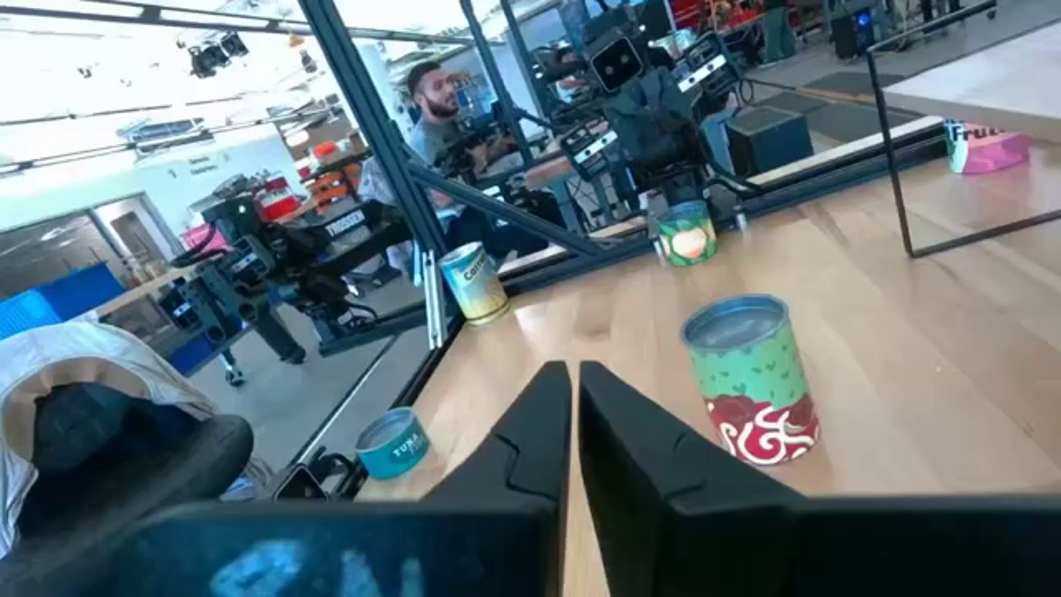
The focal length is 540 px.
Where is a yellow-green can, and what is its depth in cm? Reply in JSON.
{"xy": [469, 272], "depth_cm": 72.9}
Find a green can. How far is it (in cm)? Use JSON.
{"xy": [738, 337], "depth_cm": 31.4}
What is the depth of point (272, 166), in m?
4.317
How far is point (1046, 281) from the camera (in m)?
0.362
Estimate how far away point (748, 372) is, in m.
0.299
